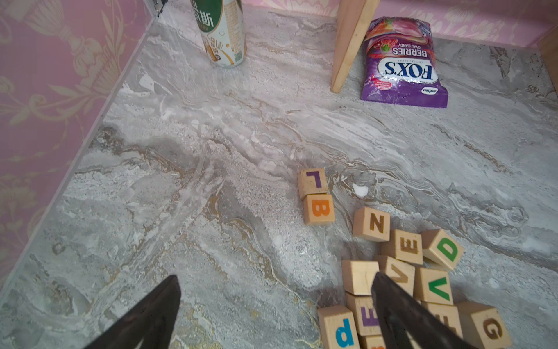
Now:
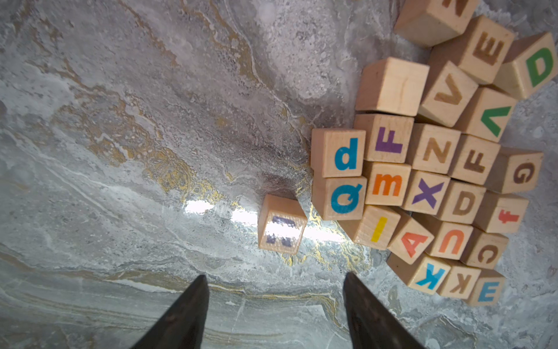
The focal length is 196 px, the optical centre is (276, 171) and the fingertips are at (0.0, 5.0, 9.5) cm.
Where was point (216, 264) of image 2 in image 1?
out of view
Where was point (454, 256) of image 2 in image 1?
out of view
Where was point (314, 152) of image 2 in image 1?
[322, 331]
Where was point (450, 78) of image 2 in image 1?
[394, 266]
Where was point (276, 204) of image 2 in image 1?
out of view
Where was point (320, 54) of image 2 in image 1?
[312, 257]
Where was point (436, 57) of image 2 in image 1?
[384, 248]
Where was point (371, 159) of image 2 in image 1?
[363, 334]
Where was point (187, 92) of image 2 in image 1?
[232, 295]
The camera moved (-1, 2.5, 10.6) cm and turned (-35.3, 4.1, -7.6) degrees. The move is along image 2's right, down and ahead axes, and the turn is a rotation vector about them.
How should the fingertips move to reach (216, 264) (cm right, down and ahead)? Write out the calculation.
In image 1: out of view, so can't triangulate
Depth ≈ 17.2 cm
Right of the camera ≈ -5.3 cm
Down from the camera ≈ 7.6 cm
Offset = (right, down, depth) - fingertips = (-5.3, 7.6, 17.2) - (0.0, 5.0, 9.5) = (-5.3, 2.6, 7.7) cm
Would the fingertips close on that exact spot? no
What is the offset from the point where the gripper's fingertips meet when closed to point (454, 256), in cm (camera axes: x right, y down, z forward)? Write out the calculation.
In image 1: out of view, so can't triangulate
Depth ≈ 16.2 cm
Right of the camera ≈ 14.7 cm
Down from the camera ≈ 6.6 cm
Offset = (right, down, depth) - fingertips = (14.7, 6.6, 16.2) - (0.0, 5.0, 9.5) = (14.7, 1.6, 6.7) cm
Would the fingertips close on that exact spot? no
